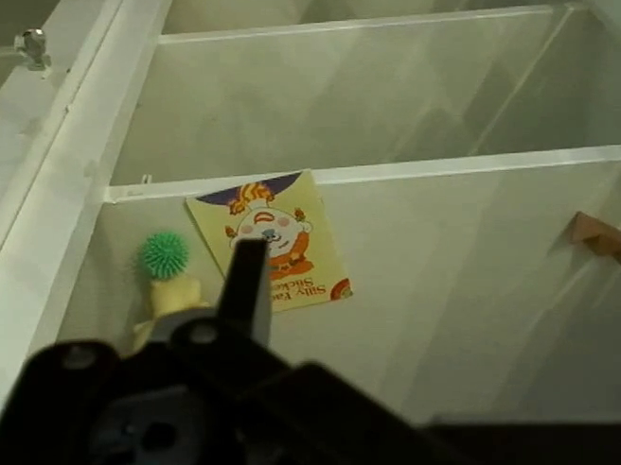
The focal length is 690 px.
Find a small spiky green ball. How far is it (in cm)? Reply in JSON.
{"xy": [163, 249], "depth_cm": 57.2}
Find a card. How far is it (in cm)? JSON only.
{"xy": [269, 209], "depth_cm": 56.8}
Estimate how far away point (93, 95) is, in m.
0.608
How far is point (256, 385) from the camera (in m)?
0.097
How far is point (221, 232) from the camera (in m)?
0.582
